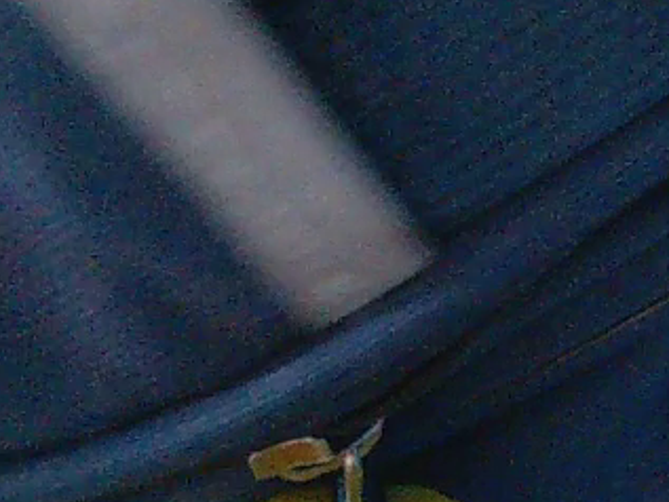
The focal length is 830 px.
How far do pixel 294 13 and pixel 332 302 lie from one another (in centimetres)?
2.9

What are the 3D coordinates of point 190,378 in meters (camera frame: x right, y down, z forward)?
(-0.015, 0.013, 0.088)

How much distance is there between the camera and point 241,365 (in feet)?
0.288

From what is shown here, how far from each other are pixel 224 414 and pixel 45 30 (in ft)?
0.135

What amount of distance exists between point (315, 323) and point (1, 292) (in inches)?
1.25

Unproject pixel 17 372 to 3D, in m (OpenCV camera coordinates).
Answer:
(-0.033, 0.013, 0.087)

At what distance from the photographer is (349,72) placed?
77mm

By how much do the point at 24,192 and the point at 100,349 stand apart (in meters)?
0.018

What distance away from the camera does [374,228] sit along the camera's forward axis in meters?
0.082

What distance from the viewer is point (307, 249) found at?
0.083m

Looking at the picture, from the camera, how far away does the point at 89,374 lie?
0.087 meters

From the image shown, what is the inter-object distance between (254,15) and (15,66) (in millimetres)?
22

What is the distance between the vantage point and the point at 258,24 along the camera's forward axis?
75 millimetres

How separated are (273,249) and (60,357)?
2.5cm

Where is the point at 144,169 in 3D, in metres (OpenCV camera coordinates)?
(-0.018, -0.008, 0.079)

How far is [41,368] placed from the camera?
0.087 meters

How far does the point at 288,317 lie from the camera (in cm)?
8.6

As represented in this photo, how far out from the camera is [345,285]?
0.085 m
